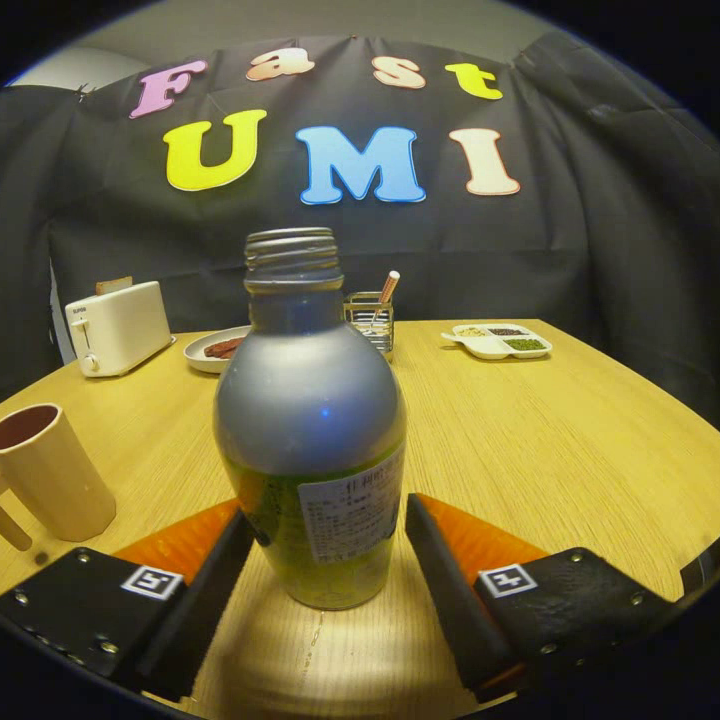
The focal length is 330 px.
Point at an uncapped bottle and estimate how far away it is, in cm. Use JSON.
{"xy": [309, 430], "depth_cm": 8.3}
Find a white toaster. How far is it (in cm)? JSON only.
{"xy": [120, 327], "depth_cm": 51.6}
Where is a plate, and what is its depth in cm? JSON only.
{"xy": [199, 358], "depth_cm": 47.6}
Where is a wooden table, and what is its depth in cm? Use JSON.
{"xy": [566, 440], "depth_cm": 23.9}
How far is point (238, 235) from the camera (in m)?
0.734
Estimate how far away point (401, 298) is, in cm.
75.7
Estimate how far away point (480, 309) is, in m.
0.732
